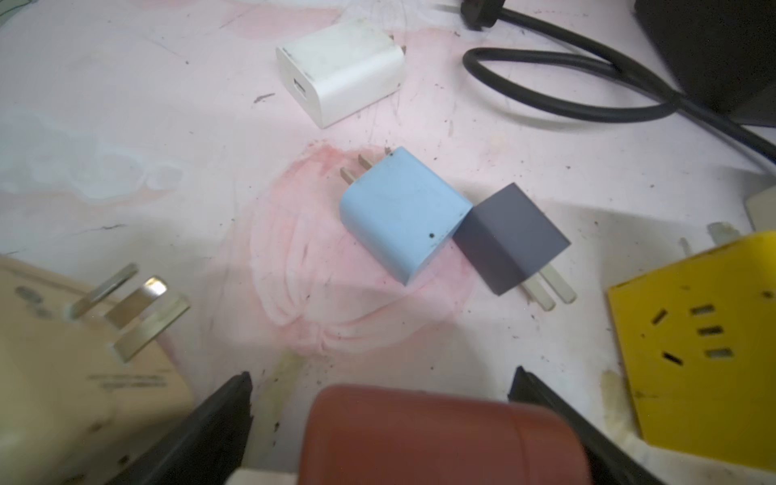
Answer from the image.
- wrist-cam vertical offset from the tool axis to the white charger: Up 0.10 m
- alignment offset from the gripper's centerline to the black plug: Right 0.07 m, then up 0.13 m
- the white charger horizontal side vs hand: Left
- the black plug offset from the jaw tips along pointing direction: 0.18 m
